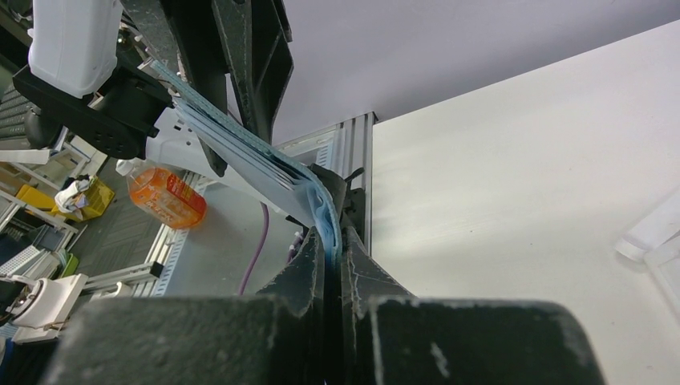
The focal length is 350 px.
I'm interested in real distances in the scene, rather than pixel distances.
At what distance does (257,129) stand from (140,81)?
1.061ft

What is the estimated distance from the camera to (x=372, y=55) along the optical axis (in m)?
0.653

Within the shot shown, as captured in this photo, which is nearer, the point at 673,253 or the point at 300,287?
the point at 300,287

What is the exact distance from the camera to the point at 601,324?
1.151 ft

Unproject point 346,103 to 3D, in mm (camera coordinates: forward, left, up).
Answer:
(744, -17, 195)

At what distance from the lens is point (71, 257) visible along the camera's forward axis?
2.761 meters

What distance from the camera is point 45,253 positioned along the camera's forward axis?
8.868 ft

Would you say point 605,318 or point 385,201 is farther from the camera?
point 385,201

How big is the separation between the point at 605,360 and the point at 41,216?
3966mm

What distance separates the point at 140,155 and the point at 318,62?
1.270ft

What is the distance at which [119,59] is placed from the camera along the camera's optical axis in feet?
1.253

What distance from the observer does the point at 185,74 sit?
168 millimetres

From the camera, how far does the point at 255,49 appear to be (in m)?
0.186

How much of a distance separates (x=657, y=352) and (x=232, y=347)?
1.448ft

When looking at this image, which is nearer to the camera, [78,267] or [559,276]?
[559,276]

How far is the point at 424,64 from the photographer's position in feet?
2.155

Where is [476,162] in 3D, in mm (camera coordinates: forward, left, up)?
(544, -218, 49)
